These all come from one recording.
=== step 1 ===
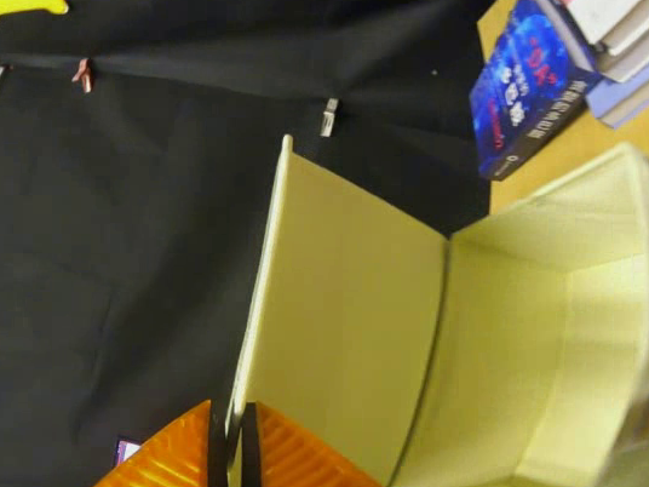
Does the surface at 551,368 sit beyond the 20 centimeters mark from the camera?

yes

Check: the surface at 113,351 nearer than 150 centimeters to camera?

yes

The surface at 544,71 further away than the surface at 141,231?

no

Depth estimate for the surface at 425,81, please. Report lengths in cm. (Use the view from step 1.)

Roughly 93.2 centimeters from the viewpoint.

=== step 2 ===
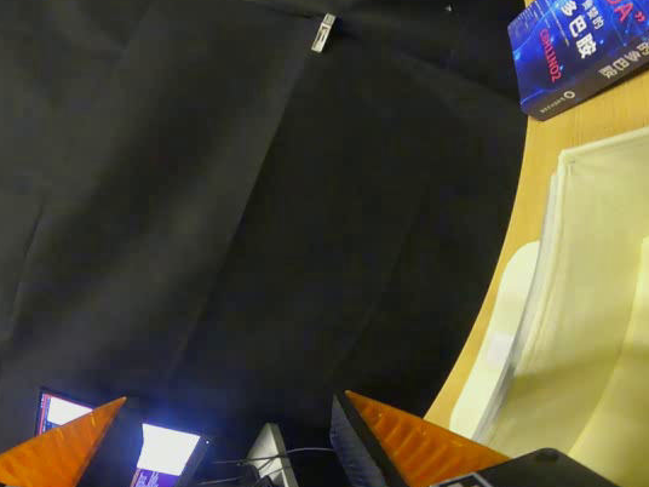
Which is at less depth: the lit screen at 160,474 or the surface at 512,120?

The lit screen at 160,474, by the look of it.

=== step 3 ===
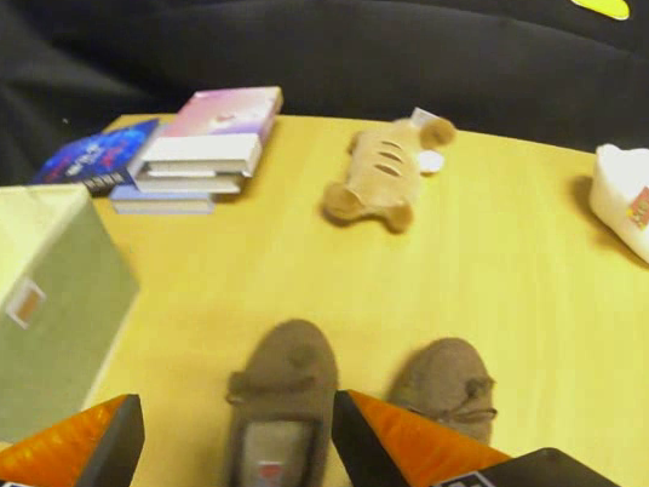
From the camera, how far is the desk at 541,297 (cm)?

The desk at 541,297 sits about 40.5 centimeters away.

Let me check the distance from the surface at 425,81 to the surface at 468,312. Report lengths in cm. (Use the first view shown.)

About 84.3 centimeters, straight-line.

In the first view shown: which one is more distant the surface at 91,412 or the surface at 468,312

the surface at 91,412

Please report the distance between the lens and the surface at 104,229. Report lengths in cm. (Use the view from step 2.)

I'd say 73.2 centimeters.

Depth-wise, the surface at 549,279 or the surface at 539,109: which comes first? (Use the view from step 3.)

the surface at 549,279

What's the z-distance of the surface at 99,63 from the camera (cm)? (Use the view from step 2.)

Close to 69.1 centimeters.

